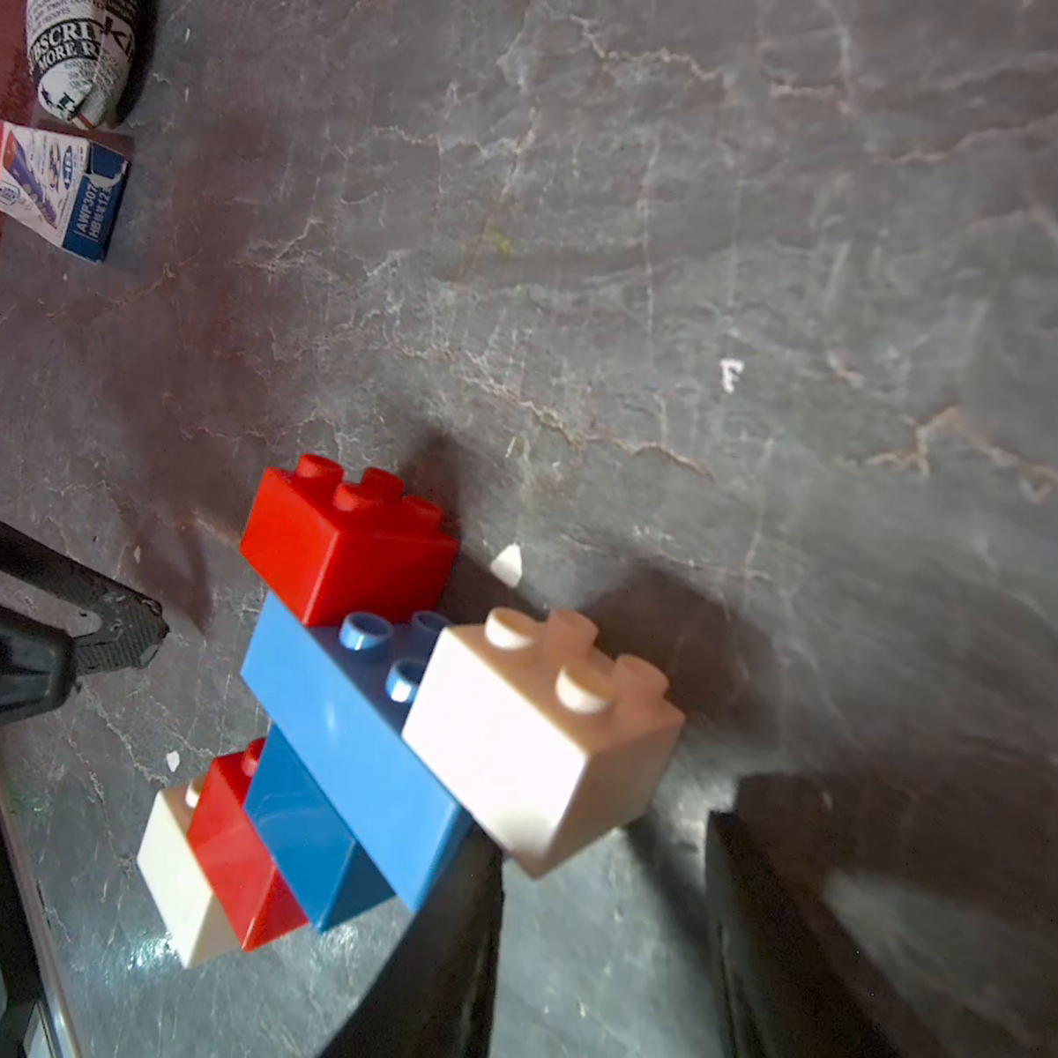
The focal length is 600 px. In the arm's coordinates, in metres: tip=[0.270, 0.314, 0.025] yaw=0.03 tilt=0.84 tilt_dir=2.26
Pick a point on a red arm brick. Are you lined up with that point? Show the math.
Red arm brick: at (346, 549)
Spot straight below the gripper: (641, 835)
Gap right in the picture ≈ -0.046 m
Gap up in the picture ≈ 0.047 m
Picture right, in the arm's axes = (cos(yaw), sin(yaw)) = (cos(0.03), sin(0.03)) = (1.000, 0.030)
Picture up, in the arm's axes = (-sin(yaw), cos(yaw)) = (-0.030, 1.000)
Move = gap right × picture right + gap up × picture up = -0.046 × (1.000, 0.030) + 0.047 × (-0.030, 1.000) = (-0.047, 0.046) m
New position = tip + move = (0.270, 0.314) + (-0.047, 0.046) = (0.223, 0.360) m
Length of the move = √((-0.047)² + 0.046²) = 0.066 m
Lined up (within 0.02 m)? 0.066 ≥ 0.02, so no
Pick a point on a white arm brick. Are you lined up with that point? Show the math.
White arm brick: at (537, 733)
Spot straight below the gripper: (641, 835)
Gap right in the picture ≈ 0.003 m
Gap up in the picture ≈ 0.021 m
Picture right, in the arm's axes = (cos(yaw), sin(yaw)) = (cos(0.03), sin(0.03)) = (1.000, 0.030)
Picture up, in the arm's axes = (-sin(yaw), cos(yaw)) = (-0.030, 1.000)
Move = gap right × picture right + gap up × picture up = 0.003 × (1.000, 0.030) + 0.021 × (-0.030, 1.000) = (0.002, 0.021) m
New position = tip + move = (0.270, 0.314) + (0.002, 0.021) = (0.272, 0.335) m
Length of the move = √(0.002² + 0.021²) = 0.021 m
Lined up (within 0.02 m)? 0.021 ≥ 0.02, so no
